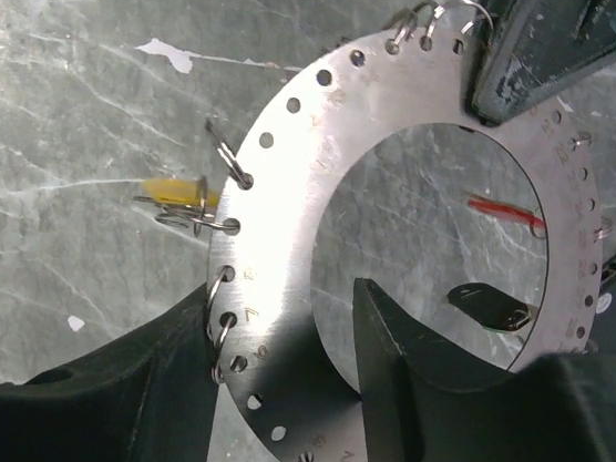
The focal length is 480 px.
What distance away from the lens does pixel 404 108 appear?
13.4 centimetres

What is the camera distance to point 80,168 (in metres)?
0.289

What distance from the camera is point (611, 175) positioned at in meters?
0.401

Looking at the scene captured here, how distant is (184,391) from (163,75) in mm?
242

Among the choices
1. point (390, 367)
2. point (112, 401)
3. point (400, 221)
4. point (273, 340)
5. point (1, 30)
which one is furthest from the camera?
point (400, 221)

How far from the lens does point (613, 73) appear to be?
387mm

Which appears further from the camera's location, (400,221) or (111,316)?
(400,221)

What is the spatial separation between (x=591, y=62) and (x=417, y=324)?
10.1cm

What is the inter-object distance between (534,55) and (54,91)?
0.258m

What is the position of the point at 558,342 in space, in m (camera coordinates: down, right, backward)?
(0.038, 0.085, -0.162)

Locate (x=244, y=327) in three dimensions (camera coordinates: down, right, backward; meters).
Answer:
(0.025, -0.016, -0.123)

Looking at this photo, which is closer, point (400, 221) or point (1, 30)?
point (1, 30)

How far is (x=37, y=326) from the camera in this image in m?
0.295

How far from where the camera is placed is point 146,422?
0.076 meters

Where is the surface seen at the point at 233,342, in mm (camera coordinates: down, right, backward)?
(29, -19, -123)

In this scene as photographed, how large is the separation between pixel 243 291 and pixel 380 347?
4.2 cm

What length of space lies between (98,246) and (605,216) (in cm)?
39.9

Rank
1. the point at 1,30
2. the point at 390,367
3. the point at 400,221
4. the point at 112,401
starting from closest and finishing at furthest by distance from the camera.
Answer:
the point at 112,401 < the point at 390,367 < the point at 1,30 < the point at 400,221

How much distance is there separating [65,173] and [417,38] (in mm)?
234

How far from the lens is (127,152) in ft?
0.969

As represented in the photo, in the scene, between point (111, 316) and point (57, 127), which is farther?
point (111, 316)

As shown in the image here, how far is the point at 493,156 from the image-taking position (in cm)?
36.7

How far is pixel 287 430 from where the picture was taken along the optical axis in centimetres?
13.0
